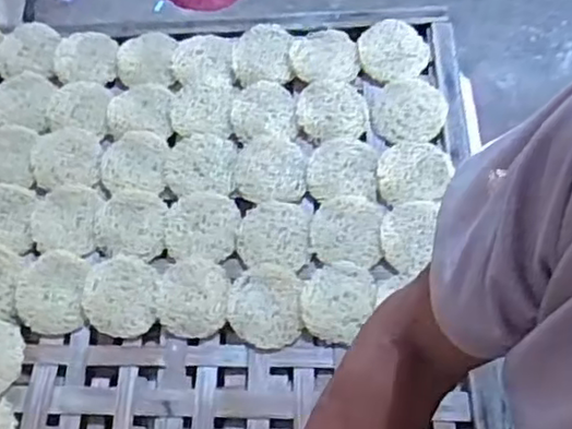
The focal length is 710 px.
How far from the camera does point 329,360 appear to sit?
666 mm

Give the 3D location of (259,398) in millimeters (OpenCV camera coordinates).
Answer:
(-25, 170, 655)

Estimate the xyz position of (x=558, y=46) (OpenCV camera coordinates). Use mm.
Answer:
(600, -371, 1602)

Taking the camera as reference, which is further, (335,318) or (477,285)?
(335,318)

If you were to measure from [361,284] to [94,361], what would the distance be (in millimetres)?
265

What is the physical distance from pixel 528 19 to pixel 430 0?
0.732ft

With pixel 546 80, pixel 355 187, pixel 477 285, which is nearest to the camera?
pixel 477 285

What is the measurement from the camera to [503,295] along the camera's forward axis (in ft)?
1.200

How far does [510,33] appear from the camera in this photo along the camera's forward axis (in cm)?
163.1

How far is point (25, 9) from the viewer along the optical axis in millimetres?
1743

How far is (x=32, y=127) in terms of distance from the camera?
2.476ft

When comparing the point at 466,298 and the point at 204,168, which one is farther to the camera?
the point at 204,168

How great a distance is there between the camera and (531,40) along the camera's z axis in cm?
162.2

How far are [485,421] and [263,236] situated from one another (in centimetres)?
26.3

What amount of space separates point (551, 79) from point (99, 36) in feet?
3.617

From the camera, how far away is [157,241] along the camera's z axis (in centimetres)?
70.5

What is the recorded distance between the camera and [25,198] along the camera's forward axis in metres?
0.718

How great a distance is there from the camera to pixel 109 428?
2.130 ft

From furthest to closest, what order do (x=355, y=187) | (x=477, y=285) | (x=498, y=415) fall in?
1. (x=355, y=187)
2. (x=498, y=415)
3. (x=477, y=285)

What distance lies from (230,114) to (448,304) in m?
0.415

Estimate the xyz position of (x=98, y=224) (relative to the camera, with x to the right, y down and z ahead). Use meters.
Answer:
(-0.189, 0.010, 0.709)

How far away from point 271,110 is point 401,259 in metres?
0.211

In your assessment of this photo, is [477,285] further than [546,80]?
No
